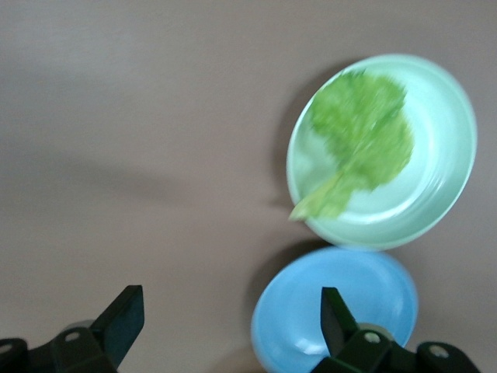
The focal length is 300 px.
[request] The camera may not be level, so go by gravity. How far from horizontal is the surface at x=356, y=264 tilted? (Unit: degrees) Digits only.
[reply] 8
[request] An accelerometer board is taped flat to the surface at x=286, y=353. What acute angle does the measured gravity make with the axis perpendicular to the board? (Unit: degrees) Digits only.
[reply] 16
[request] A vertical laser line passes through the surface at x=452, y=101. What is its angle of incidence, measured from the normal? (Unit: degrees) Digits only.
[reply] 30
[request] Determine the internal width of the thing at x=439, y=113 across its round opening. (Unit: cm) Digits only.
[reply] 19
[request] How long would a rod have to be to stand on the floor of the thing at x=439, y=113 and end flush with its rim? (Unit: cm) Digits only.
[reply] 2
